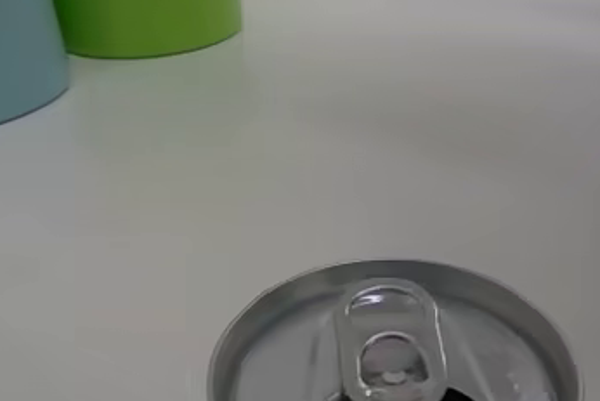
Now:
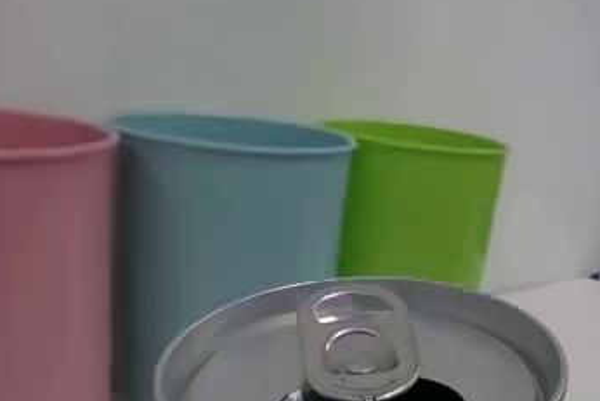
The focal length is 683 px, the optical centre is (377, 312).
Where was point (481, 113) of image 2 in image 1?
out of view
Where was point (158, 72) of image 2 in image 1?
out of view
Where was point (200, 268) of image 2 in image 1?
out of view
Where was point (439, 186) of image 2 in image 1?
out of view
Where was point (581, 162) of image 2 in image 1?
out of view
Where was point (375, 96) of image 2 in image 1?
out of view
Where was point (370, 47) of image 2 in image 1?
out of view
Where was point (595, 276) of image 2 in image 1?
out of view
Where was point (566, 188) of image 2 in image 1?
out of view
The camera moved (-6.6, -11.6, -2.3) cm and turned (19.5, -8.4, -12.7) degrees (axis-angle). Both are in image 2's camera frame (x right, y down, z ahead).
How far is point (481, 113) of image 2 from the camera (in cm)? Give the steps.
Match in image 1: out of view, so can't triangulate
Estimated depth ≈ 75.9 cm
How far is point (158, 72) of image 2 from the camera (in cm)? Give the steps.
Match in image 1: out of view, so can't triangulate
Estimated depth ≈ 50.1 cm
